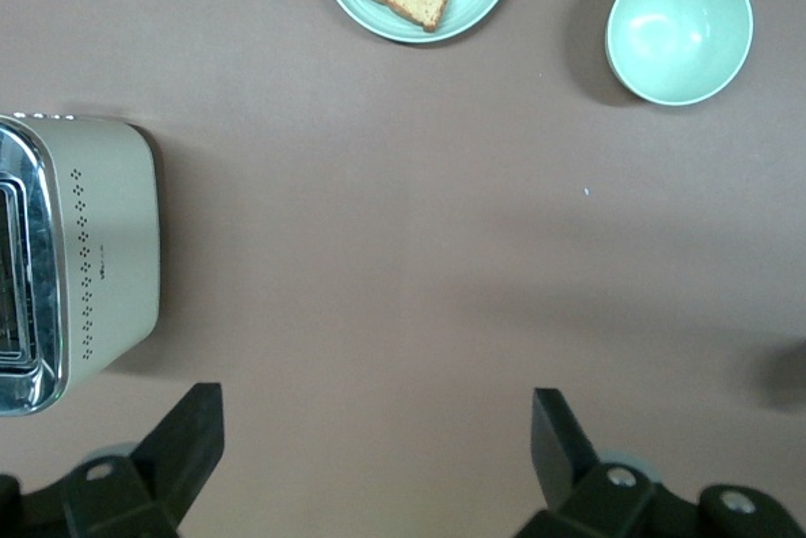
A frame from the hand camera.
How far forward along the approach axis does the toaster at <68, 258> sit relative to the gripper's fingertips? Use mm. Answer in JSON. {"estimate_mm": 263}
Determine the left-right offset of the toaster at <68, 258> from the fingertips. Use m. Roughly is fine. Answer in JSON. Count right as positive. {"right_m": -0.27}
